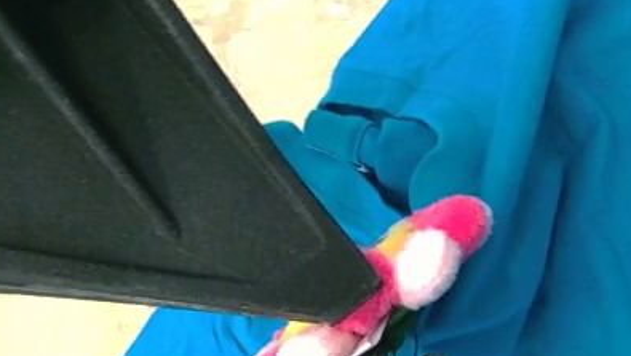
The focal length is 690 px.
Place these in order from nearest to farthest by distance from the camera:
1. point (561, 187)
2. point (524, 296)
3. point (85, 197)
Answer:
point (85, 197) < point (524, 296) < point (561, 187)

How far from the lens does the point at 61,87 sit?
116mm

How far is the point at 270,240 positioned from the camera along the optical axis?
0.120 meters

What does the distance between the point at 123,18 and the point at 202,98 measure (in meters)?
0.017

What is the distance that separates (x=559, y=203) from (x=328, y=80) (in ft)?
0.454

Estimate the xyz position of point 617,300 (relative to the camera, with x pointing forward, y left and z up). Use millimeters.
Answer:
(212, -99, -40)

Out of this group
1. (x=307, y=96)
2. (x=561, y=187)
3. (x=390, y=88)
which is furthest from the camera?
(x=307, y=96)

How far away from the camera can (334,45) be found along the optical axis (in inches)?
13.24

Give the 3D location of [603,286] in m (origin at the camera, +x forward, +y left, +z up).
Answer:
(0.216, -0.096, -0.036)

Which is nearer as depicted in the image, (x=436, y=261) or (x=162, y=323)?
(x=436, y=261)

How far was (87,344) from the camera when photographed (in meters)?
0.408

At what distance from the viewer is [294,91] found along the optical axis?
0.347 meters

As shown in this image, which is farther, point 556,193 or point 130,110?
point 556,193

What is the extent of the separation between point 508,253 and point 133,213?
125 millimetres

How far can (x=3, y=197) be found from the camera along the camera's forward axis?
0.373ft

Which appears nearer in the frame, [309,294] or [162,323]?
[309,294]

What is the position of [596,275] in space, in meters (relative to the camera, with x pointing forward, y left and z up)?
(0.219, -0.095, -0.032)

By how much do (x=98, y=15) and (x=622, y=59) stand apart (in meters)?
0.180

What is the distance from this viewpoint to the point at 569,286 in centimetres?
22.4

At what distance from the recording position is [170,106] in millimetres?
120

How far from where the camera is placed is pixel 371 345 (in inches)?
5.35
